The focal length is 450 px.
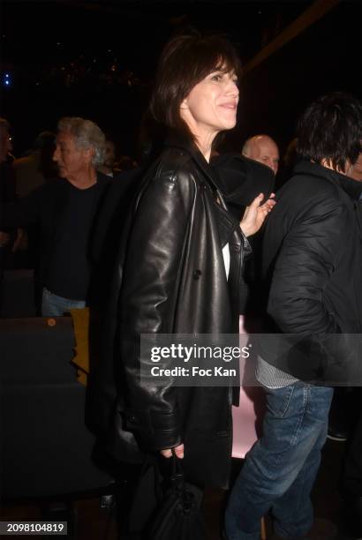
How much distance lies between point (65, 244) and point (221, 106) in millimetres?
1392

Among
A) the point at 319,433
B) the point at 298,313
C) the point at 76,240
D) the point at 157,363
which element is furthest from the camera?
the point at 76,240

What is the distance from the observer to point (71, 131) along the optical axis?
2590 millimetres

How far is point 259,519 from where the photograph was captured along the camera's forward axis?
175 cm

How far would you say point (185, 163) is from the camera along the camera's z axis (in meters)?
1.21

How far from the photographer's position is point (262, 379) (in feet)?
5.32

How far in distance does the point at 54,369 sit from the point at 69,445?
0.33 metres

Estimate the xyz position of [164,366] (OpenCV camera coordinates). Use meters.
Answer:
(-0.04, 0.25, 1.17)

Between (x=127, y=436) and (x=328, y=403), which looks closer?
(x=127, y=436)

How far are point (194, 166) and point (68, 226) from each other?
1400mm

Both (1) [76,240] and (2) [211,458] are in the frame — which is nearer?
(2) [211,458]

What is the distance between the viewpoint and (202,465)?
1.32 m

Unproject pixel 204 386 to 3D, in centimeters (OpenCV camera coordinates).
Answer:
(7, 33, 129)

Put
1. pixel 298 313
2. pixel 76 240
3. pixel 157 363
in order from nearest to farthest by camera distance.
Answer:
pixel 157 363, pixel 298 313, pixel 76 240

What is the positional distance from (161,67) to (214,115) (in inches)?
8.9

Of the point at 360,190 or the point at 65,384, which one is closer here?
the point at 360,190

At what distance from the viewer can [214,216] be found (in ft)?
4.09

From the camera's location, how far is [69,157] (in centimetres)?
256

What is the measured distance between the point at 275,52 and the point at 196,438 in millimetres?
5034

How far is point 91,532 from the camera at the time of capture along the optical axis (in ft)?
6.54

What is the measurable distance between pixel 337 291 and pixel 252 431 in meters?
0.82

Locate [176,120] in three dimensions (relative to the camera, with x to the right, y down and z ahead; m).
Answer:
(-0.01, -0.44, 1.35)

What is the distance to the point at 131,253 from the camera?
1.18 meters
